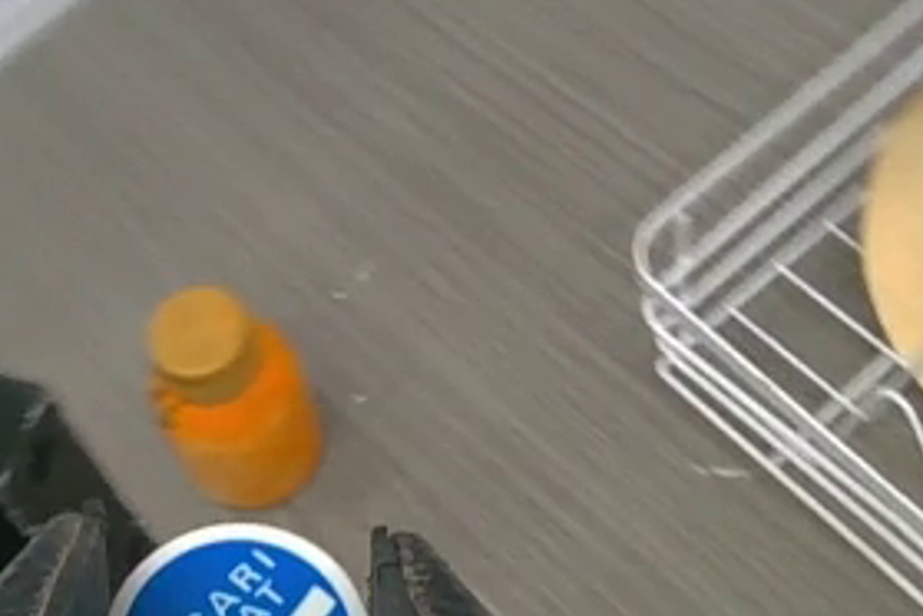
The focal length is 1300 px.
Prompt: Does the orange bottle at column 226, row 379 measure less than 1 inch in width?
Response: No.

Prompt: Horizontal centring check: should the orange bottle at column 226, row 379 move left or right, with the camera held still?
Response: Right.

